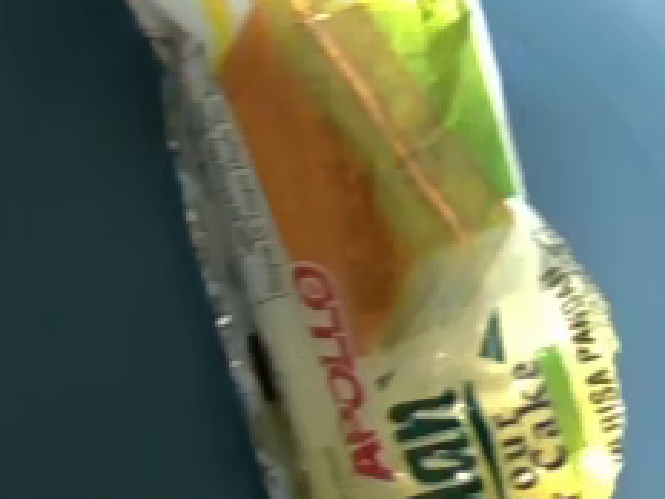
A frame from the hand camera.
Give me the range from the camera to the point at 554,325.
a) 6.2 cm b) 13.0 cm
b) 13.0 cm
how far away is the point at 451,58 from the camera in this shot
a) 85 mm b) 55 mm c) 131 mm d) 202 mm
c) 131 mm
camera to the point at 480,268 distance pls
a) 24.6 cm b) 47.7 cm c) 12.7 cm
c) 12.7 cm
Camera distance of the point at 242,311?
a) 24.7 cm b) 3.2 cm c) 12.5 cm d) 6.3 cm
c) 12.5 cm
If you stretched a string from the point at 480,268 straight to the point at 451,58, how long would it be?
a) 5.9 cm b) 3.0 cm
b) 3.0 cm
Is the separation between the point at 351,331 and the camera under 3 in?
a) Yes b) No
b) No
